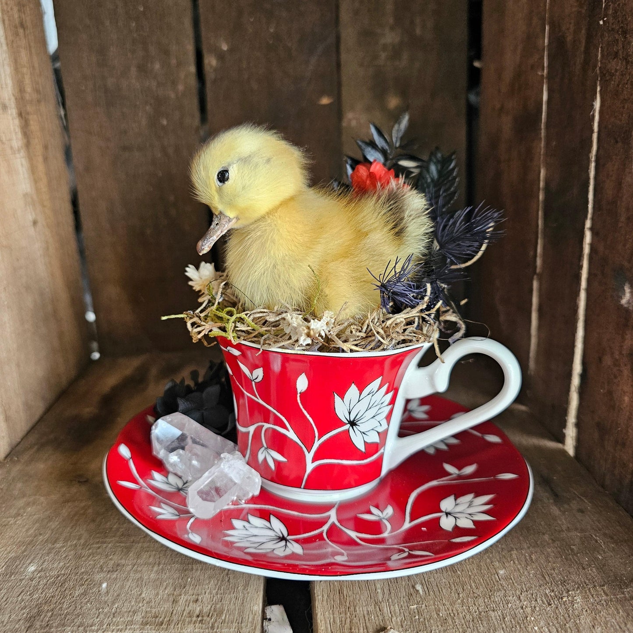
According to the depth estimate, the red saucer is 30cm from the camera.
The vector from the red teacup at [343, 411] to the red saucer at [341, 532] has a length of 4cm.
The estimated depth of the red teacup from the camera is 30cm.
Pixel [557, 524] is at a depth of 31cm.
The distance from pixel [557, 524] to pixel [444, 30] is 23cm.
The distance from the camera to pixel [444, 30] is 41cm.
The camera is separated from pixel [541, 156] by 36cm.
